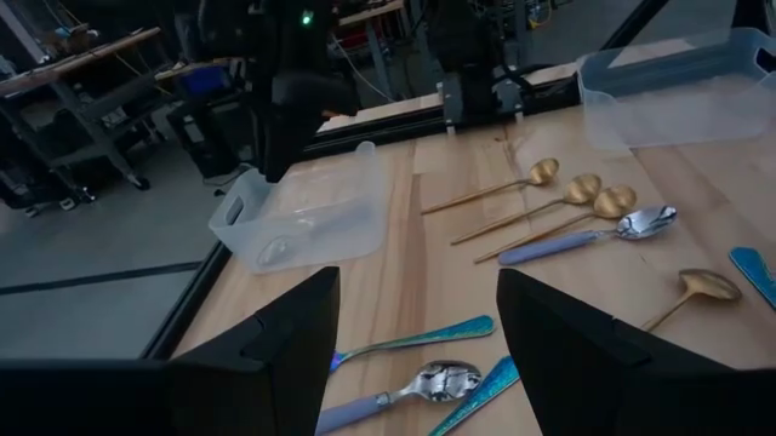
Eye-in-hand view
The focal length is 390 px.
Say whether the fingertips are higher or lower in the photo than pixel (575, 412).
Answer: Higher
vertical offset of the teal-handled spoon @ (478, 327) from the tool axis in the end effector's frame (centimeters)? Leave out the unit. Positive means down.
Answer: 14.6
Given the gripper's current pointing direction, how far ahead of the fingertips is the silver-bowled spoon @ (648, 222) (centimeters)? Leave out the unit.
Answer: 24.7
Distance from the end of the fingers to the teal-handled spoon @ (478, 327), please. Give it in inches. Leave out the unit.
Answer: 9.8
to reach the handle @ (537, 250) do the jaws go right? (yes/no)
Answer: Yes
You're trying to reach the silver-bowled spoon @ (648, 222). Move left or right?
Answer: right
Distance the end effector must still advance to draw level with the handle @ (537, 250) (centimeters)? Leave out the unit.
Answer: 25.7
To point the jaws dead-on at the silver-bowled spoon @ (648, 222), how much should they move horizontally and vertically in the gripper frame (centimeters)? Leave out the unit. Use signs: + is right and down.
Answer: 23.0, 7.0
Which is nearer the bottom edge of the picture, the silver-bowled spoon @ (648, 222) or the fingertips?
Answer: The fingertips
